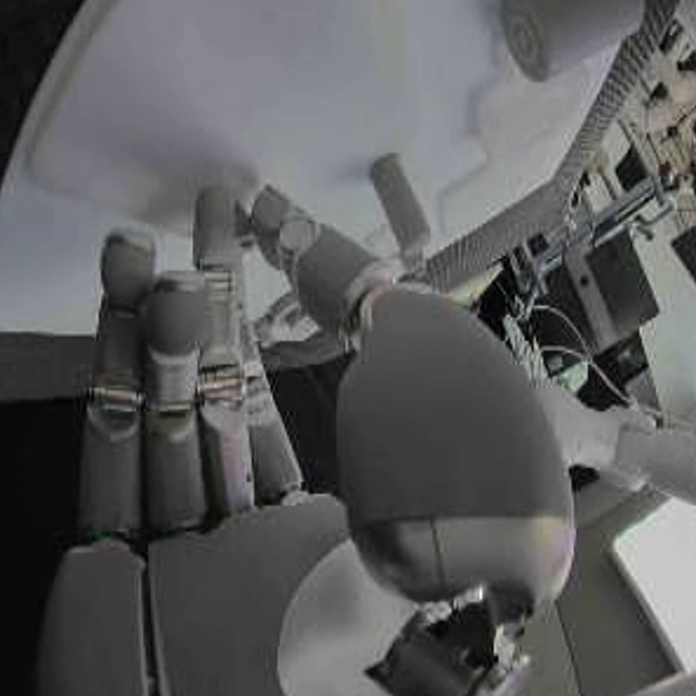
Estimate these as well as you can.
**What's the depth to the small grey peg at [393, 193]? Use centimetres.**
13.4 centimetres from the camera.

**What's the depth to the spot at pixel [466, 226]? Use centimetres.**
33.3 centimetres from the camera.

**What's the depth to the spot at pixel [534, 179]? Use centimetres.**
28.9 centimetres from the camera.

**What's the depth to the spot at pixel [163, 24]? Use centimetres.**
4.8 centimetres from the camera.

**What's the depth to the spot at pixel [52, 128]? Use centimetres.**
5.0 centimetres from the camera.

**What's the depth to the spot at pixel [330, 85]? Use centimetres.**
8.9 centimetres from the camera.

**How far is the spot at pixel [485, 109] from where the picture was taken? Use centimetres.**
The camera is 14.8 centimetres from the spot at pixel [485, 109].

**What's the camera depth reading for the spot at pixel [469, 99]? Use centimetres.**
Roughly 13.4 centimetres from the viewpoint.

